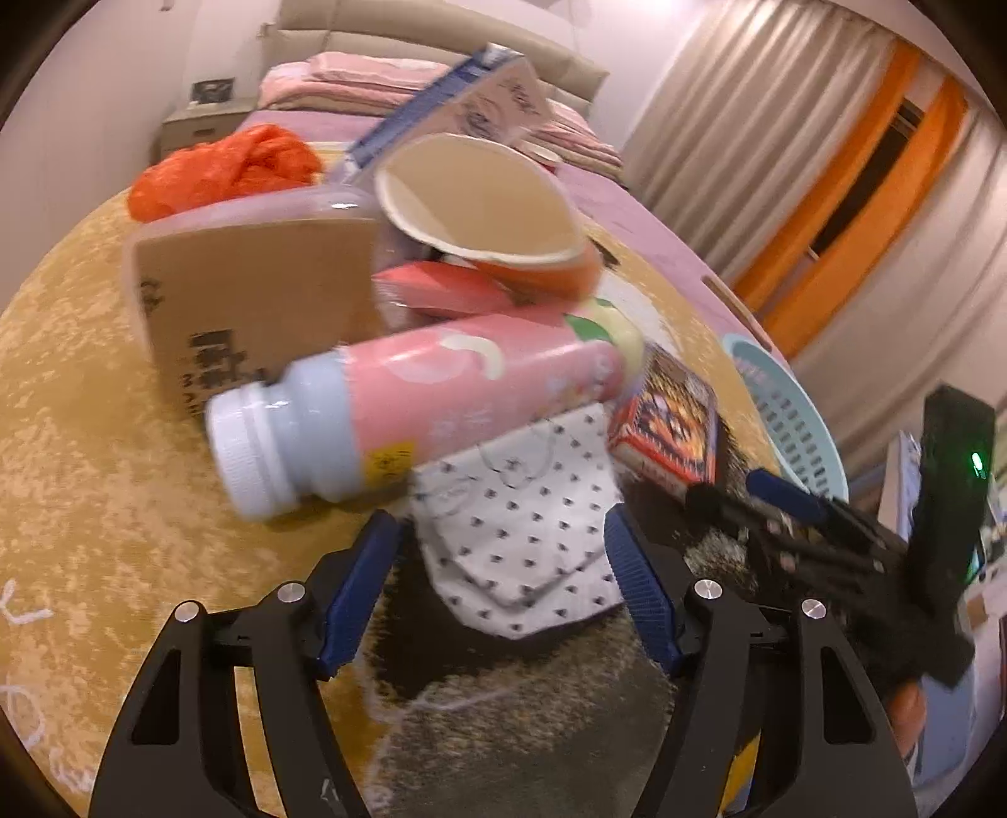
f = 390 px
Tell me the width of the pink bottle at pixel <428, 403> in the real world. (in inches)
Maybe 1.6 in.
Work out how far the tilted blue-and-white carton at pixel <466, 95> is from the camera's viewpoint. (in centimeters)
Close to 14.8 cm.
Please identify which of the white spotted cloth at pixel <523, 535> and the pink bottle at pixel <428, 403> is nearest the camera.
Pretty sure it's the pink bottle.
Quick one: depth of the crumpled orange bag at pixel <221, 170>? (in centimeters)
About 12.9 cm from the camera.
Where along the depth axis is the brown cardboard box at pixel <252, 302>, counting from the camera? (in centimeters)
It's 9.3 cm away.
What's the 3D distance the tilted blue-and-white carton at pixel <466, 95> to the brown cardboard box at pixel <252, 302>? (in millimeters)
155 mm
